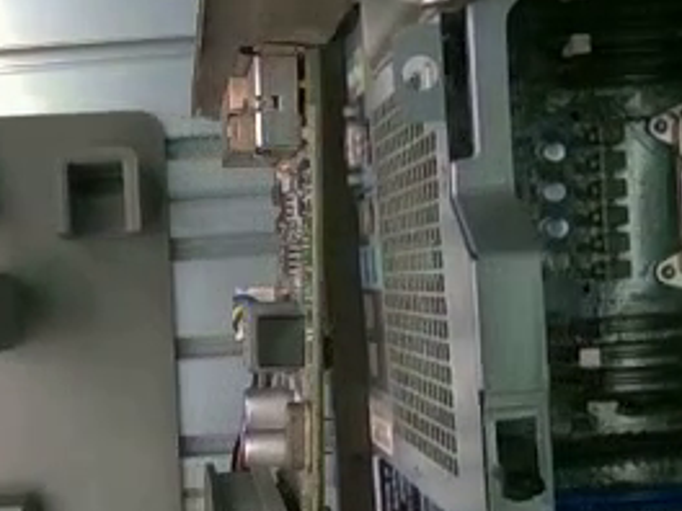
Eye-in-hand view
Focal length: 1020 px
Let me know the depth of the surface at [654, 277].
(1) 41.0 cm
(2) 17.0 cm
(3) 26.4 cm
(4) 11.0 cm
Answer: 1
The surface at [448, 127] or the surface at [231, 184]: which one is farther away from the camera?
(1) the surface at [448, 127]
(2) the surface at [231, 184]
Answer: 2
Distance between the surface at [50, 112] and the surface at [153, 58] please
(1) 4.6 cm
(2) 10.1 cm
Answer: 1
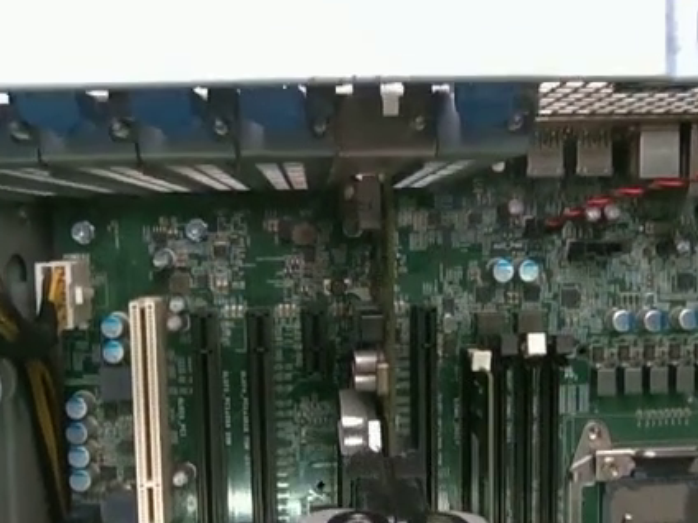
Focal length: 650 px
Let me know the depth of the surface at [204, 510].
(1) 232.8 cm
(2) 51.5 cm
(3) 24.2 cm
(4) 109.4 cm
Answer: 3
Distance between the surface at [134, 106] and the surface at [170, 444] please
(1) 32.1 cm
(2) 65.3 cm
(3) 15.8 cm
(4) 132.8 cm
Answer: 3
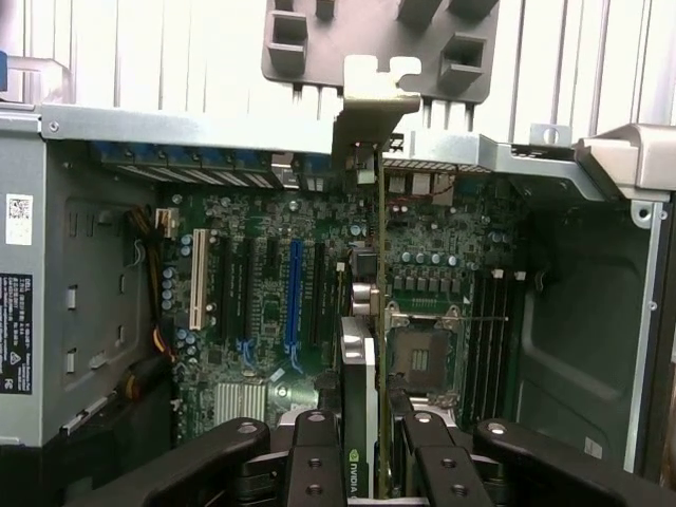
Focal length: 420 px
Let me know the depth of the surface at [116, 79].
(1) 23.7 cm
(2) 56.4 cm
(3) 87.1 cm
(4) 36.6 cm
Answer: 4
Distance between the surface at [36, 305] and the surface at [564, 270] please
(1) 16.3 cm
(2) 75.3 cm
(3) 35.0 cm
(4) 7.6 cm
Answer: 3
